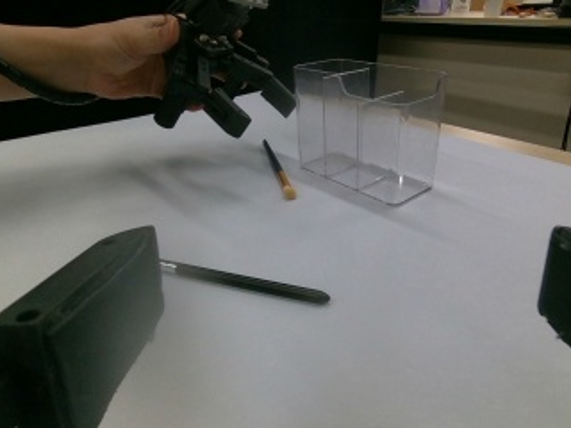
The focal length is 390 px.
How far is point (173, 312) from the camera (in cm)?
22.5
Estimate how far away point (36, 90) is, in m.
0.32
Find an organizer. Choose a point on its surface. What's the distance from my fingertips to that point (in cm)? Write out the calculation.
Where the fingertips would meet: pixel (344, 243), depth ≈ 11.2 cm
Organizer: pixel (370, 102), depth ≈ 30.0 cm
Ahead = object depth - fingertip depth = 30.0 - 11.2 = 18.8 cm
Right of the fingertips ≈ 3.6 cm
Down from the fingertips ≈ -9.6 cm
Straight-line distance = sqrt(ahead^2 + right^2 + down^2) = sqrt(18.8^2 + 3.6^2 + (-9.6)^2) = 21.4 cm
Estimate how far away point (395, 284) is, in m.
0.24
